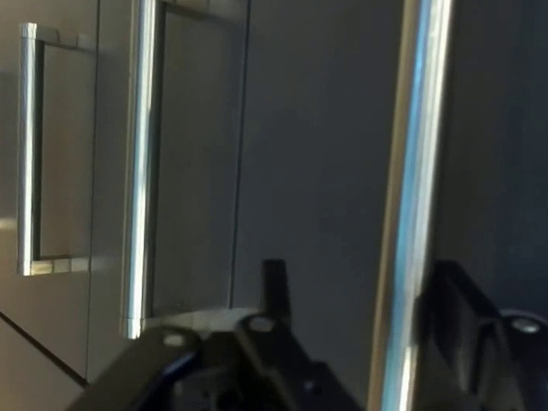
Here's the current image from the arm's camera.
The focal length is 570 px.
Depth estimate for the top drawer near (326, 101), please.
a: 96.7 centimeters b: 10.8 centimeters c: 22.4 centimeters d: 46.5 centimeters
c
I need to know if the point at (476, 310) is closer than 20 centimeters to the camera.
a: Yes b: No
a
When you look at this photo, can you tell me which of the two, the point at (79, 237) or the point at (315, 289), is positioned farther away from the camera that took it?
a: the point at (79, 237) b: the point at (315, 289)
a
